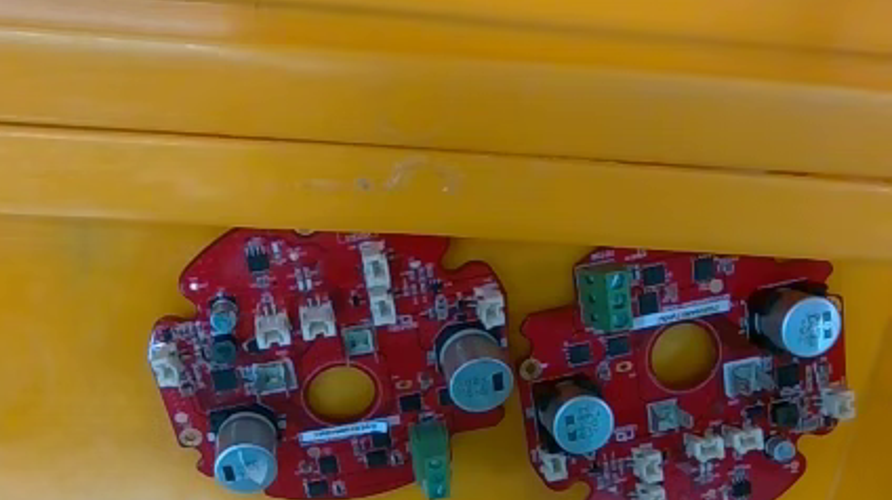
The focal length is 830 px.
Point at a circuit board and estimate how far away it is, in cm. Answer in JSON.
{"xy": [261, 322], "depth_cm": 20.2}
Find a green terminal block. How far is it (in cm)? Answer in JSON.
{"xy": [430, 448], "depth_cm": 22.2}
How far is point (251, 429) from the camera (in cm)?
21.3
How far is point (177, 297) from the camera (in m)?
0.214
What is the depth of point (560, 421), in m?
0.209
